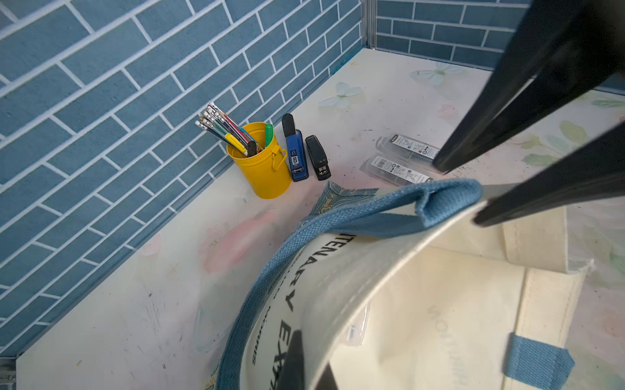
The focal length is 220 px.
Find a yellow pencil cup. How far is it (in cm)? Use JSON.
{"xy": [263, 168], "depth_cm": 41.2}
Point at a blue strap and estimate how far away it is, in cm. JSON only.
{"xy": [539, 363], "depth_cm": 17.5}
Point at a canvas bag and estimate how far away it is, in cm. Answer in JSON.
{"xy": [469, 293], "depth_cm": 20.0}
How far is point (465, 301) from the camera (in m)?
0.200
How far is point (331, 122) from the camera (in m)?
0.559
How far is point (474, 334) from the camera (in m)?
0.194
